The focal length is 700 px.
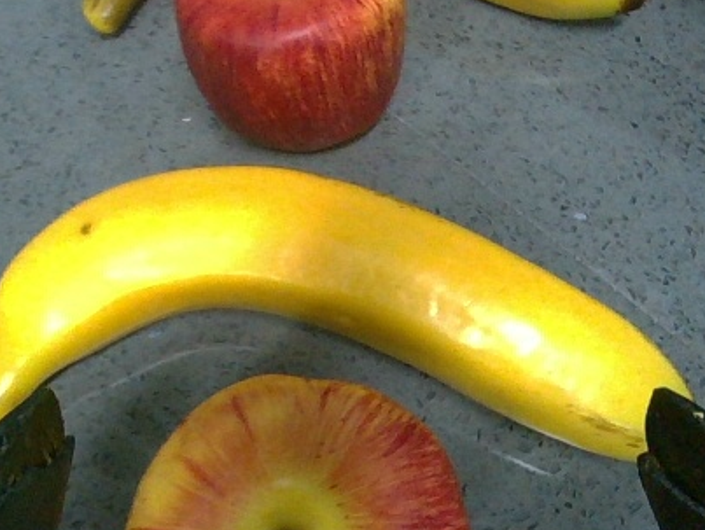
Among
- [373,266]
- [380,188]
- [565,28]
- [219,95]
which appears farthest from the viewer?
[565,28]

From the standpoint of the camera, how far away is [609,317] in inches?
7.09

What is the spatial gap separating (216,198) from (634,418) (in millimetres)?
116

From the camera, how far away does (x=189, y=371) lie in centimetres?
20.1

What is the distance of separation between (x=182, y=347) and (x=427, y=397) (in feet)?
0.238

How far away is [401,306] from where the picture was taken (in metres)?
0.178

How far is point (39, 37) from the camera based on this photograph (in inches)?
9.94

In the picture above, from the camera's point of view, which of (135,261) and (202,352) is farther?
(202,352)

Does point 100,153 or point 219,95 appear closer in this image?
point 219,95

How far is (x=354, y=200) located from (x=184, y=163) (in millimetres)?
76

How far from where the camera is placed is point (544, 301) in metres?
0.178

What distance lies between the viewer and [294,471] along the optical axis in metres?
0.129

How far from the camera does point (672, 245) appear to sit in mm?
227

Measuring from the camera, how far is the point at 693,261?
22.5cm

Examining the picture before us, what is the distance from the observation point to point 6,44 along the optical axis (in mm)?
250

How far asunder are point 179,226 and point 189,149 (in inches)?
2.41

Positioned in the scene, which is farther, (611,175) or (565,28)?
(565,28)

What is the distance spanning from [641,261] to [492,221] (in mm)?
46

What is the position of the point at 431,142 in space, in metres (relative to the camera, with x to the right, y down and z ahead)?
(0.026, -0.041, 0.239)

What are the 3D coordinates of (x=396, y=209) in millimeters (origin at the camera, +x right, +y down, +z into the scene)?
(11, -15, 185)

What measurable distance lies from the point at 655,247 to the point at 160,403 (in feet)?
0.519

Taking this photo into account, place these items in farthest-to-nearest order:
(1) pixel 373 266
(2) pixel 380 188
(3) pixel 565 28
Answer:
(3) pixel 565 28
(2) pixel 380 188
(1) pixel 373 266

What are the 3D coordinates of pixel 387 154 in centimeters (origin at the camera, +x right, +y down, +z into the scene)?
(1.1, -3.7, 23.6)
